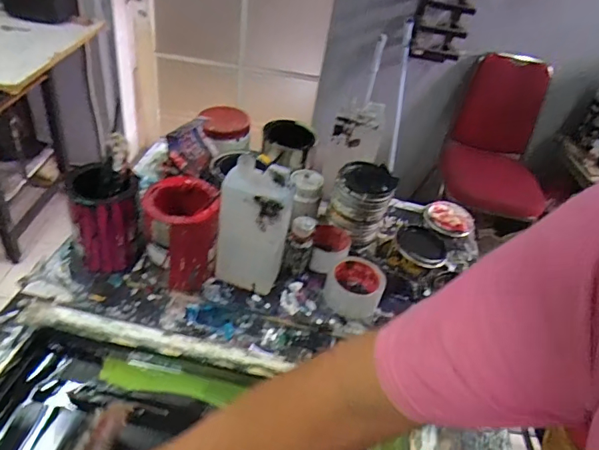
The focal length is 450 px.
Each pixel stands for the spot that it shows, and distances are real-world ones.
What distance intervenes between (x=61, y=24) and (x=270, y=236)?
1649 mm

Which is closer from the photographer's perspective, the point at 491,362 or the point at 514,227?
the point at 491,362

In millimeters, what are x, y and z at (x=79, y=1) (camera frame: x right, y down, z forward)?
(-889, -900, 1822)

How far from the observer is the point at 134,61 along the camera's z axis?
2108 millimetres

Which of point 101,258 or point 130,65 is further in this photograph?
point 130,65

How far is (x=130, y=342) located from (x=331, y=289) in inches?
12.57

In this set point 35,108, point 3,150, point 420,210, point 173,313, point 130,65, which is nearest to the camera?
point 173,313

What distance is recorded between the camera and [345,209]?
0.795m

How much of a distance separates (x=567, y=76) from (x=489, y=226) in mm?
1063

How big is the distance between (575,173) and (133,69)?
2.163 m

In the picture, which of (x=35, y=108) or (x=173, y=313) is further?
(x=35, y=108)

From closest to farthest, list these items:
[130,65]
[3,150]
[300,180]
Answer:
[300,180], [3,150], [130,65]

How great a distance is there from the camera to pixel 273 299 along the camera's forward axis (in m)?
0.727

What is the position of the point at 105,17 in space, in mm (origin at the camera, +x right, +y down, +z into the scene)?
(-833, -893, 1943)

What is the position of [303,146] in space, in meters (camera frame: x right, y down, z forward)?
(0.008, -0.143, 0.827)

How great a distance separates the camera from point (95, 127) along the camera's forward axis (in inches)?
81.56

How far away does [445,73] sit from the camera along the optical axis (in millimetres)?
1990

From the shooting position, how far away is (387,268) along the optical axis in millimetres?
816

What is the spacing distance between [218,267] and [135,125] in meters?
1.833

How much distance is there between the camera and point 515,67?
2077mm

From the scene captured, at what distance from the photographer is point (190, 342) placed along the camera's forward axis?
60.9 cm

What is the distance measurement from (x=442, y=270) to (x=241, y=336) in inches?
15.70

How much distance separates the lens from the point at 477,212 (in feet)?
6.813
